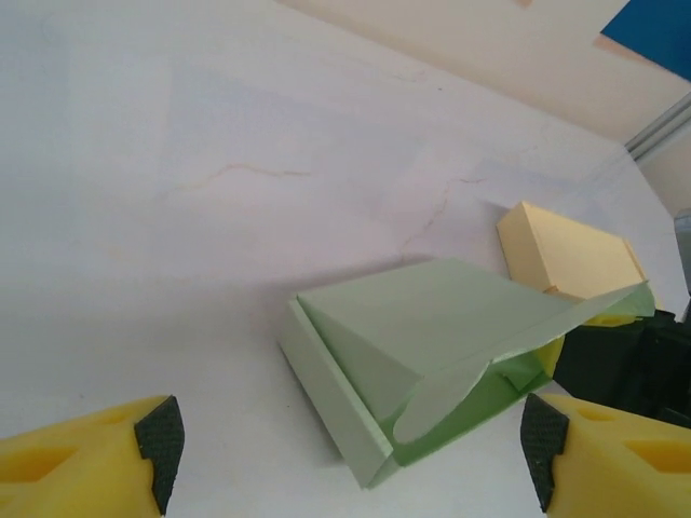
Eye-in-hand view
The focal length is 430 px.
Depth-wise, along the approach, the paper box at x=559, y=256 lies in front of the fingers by 284 mm.
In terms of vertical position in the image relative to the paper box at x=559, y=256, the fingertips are further down.
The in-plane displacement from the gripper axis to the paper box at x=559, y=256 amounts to 194 mm right and 95 mm down.
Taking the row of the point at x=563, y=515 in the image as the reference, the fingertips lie above it.
